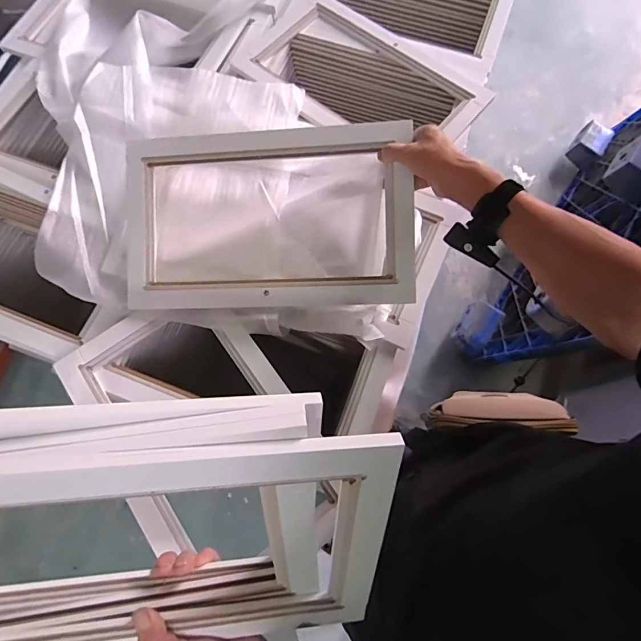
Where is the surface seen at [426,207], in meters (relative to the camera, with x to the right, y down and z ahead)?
(0.176, -0.188, 0.691)

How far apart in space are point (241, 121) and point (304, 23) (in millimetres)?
314

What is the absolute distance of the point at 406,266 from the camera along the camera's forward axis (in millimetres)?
585

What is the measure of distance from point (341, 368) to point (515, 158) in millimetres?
1584

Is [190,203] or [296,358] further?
[296,358]

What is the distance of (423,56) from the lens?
81.3 centimetres

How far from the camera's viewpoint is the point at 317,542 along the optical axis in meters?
0.38

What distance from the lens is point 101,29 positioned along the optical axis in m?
0.83

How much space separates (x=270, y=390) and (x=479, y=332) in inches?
43.05

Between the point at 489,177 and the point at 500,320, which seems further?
the point at 500,320

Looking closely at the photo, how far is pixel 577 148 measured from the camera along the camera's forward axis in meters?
1.84

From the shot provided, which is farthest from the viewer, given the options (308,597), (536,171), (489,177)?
(536,171)

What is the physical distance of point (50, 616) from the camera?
1.271 ft

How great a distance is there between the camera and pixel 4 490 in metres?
0.26

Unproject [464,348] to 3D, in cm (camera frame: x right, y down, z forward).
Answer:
(50.9, 10.0, 147.2)

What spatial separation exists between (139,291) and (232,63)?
1.631ft

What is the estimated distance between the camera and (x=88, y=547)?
139.3 centimetres

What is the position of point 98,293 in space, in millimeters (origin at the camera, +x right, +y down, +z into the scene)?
(-339, -41, 637)

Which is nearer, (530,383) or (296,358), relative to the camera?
(296,358)

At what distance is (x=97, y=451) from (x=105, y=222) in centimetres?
51.3

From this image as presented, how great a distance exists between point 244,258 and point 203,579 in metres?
0.41

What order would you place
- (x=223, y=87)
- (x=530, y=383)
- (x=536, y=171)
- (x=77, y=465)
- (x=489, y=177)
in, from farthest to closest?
1. (x=536, y=171)
2. (x=530, y=383)
3. (x=223, y=87)
4. (x=489, y=177)
5. (x=77, y=465)

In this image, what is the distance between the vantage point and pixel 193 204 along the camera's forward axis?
67.2cm
